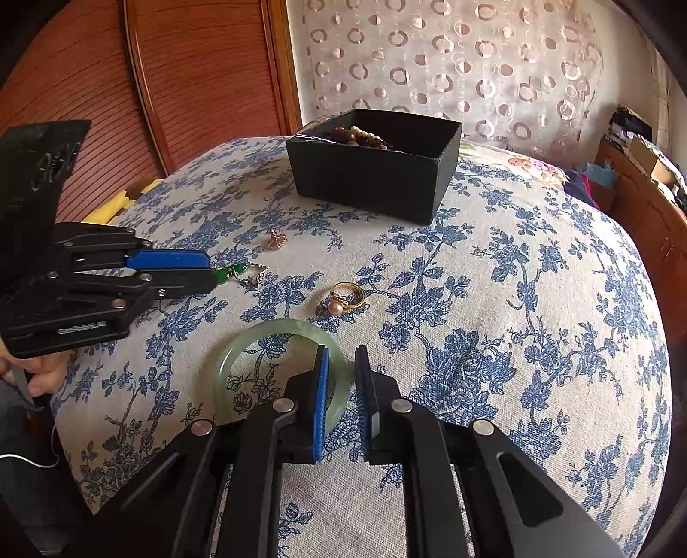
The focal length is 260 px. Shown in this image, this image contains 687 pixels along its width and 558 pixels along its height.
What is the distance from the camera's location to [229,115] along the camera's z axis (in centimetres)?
87.8

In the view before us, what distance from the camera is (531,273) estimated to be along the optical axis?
0.506 ft

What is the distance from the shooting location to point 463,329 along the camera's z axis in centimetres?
13.5

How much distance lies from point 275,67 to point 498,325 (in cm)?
144.4

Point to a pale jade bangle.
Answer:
[275,335]

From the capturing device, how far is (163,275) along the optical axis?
126 mm

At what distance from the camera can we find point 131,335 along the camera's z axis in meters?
0.150

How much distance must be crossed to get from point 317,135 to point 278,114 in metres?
1.233

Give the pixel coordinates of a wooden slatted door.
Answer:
[150,77]

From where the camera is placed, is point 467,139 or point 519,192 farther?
point 467,139

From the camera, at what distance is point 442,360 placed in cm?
12.5

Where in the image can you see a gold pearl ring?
[346,296]

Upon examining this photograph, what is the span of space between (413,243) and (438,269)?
0.029 metres

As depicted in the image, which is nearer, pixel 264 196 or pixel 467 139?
pixel 264 196

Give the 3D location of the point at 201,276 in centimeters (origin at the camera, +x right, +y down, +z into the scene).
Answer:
(-8.7, -0.8, 14.7)

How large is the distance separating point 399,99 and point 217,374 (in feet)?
7.072

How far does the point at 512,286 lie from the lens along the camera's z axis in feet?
0.489

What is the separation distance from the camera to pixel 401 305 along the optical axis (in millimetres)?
149

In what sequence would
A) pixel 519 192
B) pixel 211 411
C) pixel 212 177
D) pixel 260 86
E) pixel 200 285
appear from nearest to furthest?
1. pixel 211 411
2. pixel 200 285
3. pixel 519 192
4. pixel 212 177
5. pixel 260 86

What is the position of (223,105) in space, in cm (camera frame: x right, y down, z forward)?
(-49.6, -76.9, 83.0)
